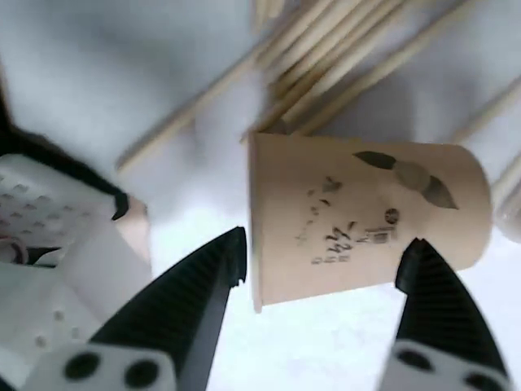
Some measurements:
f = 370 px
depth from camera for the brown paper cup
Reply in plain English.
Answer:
12.8 centimetres from the camera.
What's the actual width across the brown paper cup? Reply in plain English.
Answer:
roughly 5.5 centimetres
